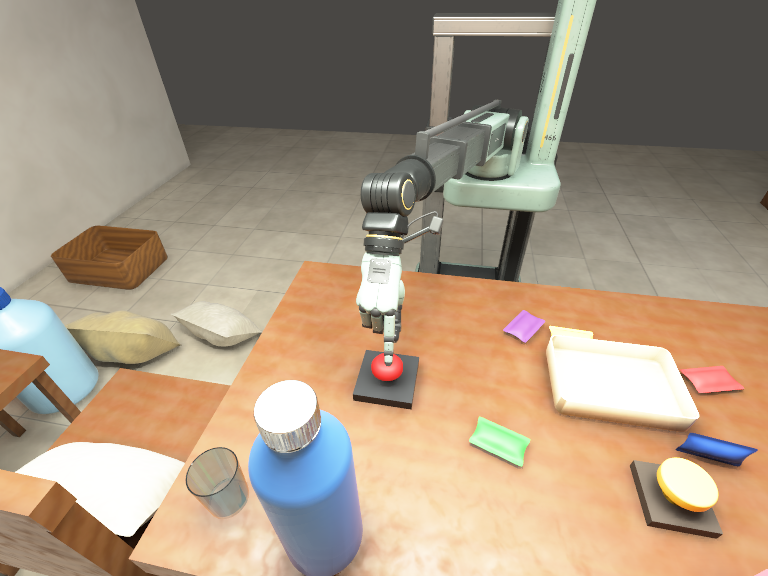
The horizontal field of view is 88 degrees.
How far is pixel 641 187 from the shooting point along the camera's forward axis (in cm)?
303.3

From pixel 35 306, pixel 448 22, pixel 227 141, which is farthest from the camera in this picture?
pixel 227 141

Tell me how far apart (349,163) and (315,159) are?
1.095 ft

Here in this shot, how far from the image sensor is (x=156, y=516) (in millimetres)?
591

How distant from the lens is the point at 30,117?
2.194 m

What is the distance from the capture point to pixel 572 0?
0.998 m

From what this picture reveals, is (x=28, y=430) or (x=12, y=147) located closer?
(x=28, y=430)

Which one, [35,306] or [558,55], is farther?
[35,306]

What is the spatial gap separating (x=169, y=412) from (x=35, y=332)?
2.671ft

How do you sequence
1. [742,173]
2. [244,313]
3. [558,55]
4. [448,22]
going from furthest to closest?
[742,173] → [244,313] → [448,22] → [558,55]

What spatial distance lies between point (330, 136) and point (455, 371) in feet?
12.315

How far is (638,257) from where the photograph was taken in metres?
2.331

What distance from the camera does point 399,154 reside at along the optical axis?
11.943 ft

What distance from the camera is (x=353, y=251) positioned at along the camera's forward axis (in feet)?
7.983

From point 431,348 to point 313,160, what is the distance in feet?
10.185

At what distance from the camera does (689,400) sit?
681mm

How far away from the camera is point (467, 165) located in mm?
877

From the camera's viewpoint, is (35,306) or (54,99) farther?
(54,99)

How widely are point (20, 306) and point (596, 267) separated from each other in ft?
8.738

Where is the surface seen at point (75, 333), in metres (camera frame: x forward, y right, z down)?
(1.642, -1.284, 0.189)

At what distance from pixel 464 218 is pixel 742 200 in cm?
203.9

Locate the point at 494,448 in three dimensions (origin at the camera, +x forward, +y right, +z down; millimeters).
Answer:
(654, 183, 266)

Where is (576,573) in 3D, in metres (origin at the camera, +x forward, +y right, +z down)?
(0.527, 0.257, 0.381)
